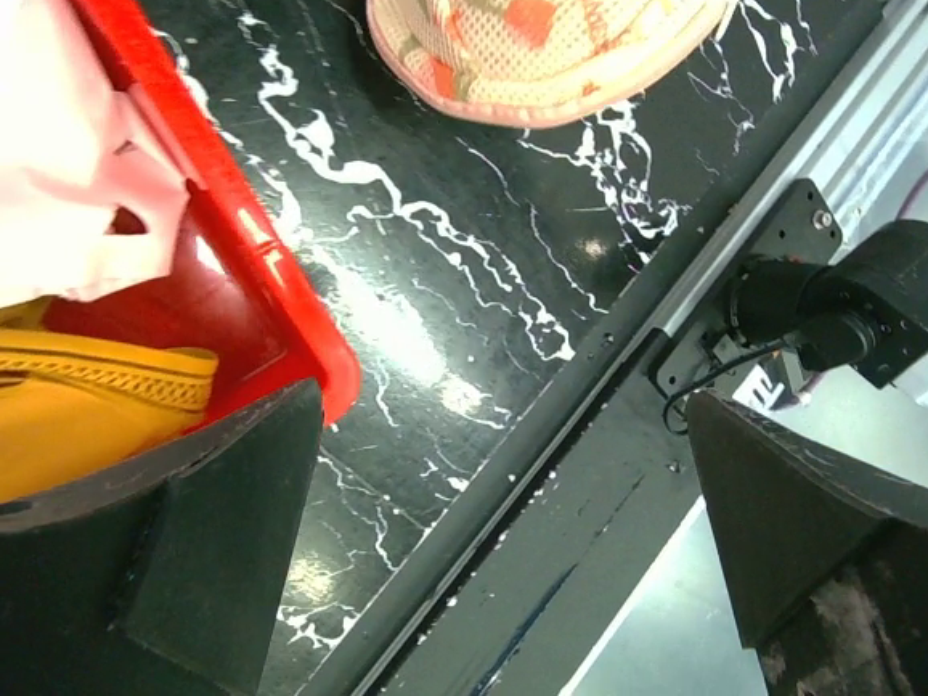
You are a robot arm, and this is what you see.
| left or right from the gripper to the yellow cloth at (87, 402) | left |
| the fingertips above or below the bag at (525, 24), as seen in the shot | below |
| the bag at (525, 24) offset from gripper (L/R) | right: 0.005 metres |
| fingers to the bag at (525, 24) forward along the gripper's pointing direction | 0.153 metres |
